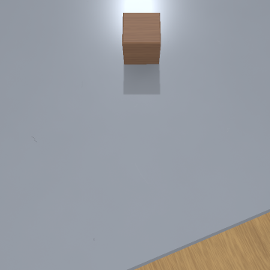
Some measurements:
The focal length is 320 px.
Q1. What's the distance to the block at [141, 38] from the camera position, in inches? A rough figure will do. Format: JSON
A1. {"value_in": 10}

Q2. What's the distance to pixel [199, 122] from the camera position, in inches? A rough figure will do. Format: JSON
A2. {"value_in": 10}

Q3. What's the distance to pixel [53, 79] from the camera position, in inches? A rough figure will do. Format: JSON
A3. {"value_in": 11}

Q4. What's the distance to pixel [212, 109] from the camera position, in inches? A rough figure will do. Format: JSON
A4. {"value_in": 10}

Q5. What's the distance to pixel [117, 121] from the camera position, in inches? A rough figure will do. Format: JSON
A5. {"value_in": 10}

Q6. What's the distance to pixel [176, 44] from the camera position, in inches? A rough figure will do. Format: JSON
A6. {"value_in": 11}

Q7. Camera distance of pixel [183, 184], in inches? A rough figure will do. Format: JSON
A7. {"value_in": 10}

